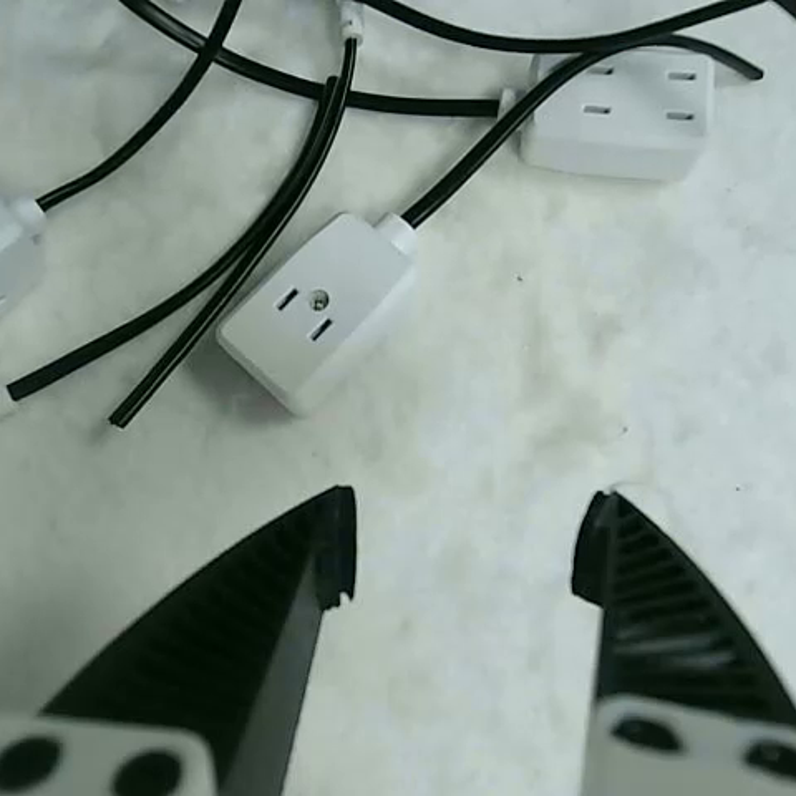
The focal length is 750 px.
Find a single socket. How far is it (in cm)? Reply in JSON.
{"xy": [317, 309], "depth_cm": 18.9}
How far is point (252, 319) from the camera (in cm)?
18.5
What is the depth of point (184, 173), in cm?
21.4
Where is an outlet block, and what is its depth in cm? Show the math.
Pixel: (619, 111)
Edges: (541, 105), (710, 118)
Size in the image = √((710 − 541)² + (118 − 105)²) = 169 px
Physical size ≈ 4.4 cm
Distance from the camera = focal length × physical size ÷ size in the image = 750 × 4.4 ÷ 169 = 19.5 cm
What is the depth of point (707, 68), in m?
0.20
